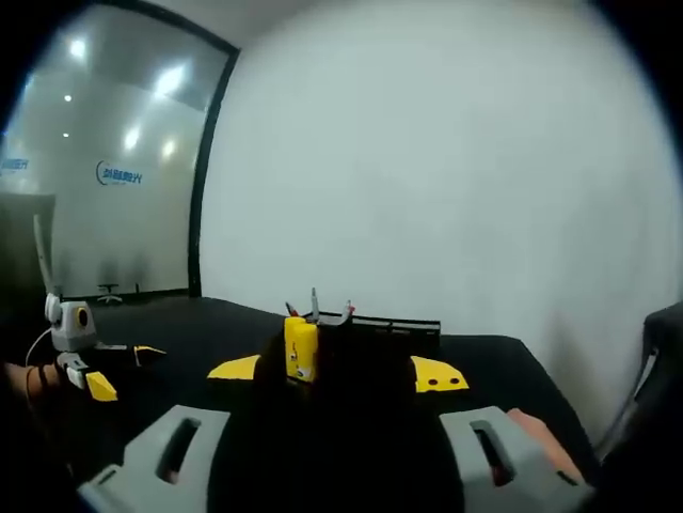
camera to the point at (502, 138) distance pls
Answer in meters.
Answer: 0.424 meters
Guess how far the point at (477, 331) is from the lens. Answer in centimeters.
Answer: 47.3 centimeters
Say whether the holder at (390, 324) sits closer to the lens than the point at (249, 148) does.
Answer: yes
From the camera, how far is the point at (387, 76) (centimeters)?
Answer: 55.6 centimeters
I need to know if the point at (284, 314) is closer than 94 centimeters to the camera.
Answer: yes
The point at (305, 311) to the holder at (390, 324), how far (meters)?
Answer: 0.399 meters
